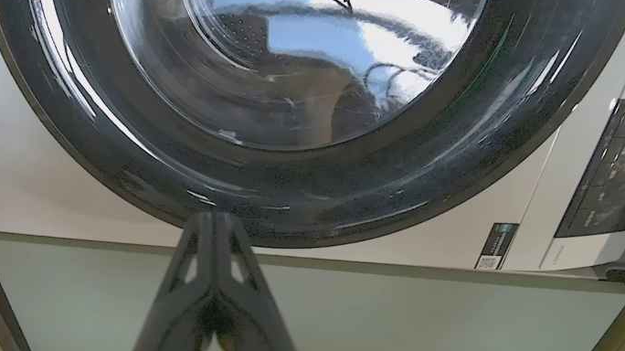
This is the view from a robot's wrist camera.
the spot at pixel (544, 301) or the spot at pixel (569, 47) in front ... The spot at pixel (569, 47).
farther target (the spot at pixel (538, 104), the spot at pixel (307, 154)) ... The spot at pixel (307, 154).
camera range to the spot at pixel (64, 109) ... 37.1 centimeters.
the spot at pixel (511, 51) depth ... 38.1 centimeters.
